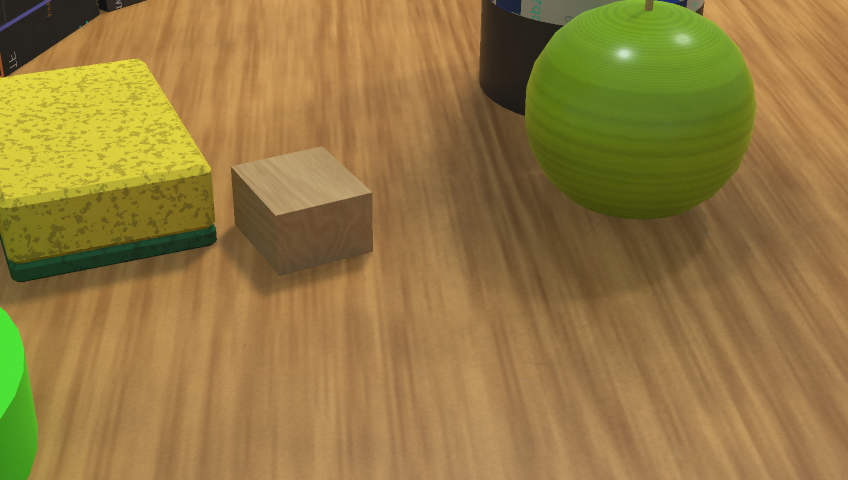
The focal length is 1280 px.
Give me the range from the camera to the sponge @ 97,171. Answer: 0.393 meters.
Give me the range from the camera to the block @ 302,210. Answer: 0.388 meters.
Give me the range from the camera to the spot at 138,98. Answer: 0.441 meters.
